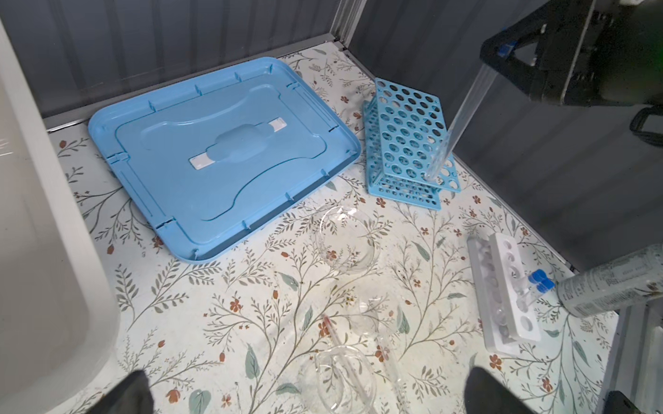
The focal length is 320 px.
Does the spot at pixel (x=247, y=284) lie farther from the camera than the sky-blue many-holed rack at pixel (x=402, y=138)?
Nope.
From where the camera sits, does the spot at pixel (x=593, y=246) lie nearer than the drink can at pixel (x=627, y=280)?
Nope.
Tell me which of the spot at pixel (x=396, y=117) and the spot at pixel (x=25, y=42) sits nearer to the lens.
The spot at pixel (x=25, y=42).
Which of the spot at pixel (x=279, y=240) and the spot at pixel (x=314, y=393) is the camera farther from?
The spot at pixel (x=279, y=240).
